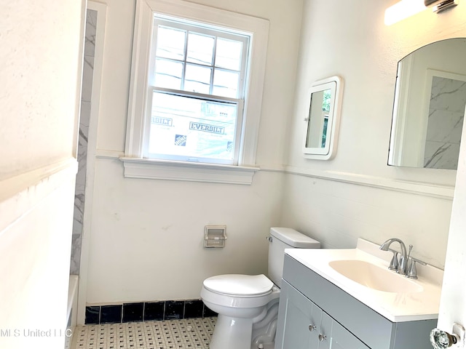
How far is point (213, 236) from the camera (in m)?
2.547
